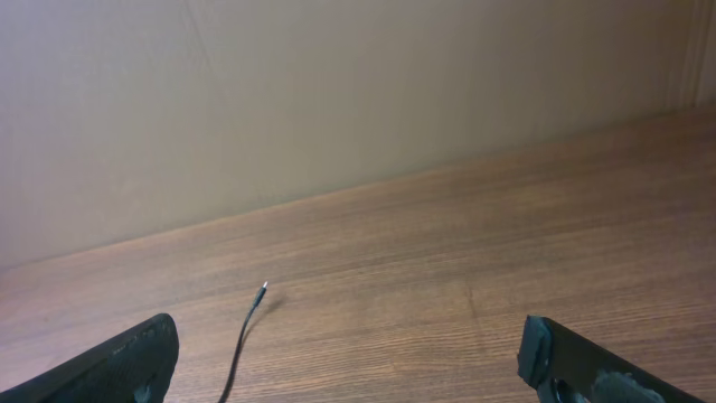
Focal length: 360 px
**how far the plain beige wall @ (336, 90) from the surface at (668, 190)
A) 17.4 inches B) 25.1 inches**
A) 17.4 inches

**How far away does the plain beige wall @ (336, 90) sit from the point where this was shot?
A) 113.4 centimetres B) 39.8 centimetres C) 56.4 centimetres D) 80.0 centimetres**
C) 56.4 centimetres

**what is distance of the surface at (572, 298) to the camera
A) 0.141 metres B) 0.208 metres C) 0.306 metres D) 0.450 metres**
C) 0.306 metres

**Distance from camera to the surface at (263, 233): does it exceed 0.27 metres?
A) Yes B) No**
A) Yes

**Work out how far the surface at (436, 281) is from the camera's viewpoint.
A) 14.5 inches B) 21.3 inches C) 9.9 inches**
A) 14.5 inches

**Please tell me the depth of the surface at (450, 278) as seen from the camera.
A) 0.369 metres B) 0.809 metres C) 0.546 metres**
A) 0.369 metres

